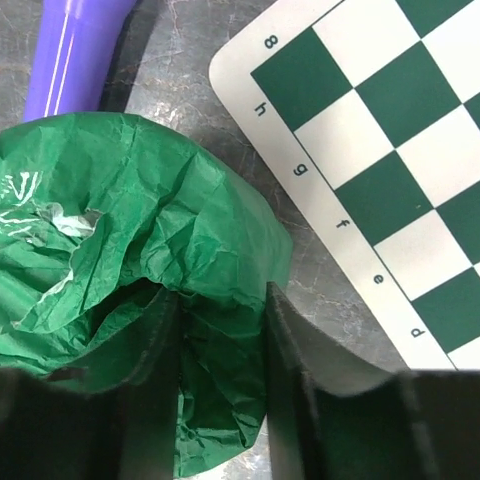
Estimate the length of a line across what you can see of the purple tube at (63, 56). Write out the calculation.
Physical size ≈ 3.4 cm
Edge pixels: (35, 52), (109, 65)
Size in the image = sqrt((109 - 35)^2 + (65 - 52)^2) = 75 px
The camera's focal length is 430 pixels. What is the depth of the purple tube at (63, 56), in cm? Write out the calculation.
Depth = focal length * physical size / size in the image = 430 * 3.4 / 75 = 19.5 cm
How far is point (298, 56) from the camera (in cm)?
21.5
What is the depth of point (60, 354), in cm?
13.5
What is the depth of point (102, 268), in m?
0.125
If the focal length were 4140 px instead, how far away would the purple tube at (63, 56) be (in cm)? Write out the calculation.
Depth = focal length * physical size / size in the image = 4140 * 3.4 / 75 = 187.7 cm
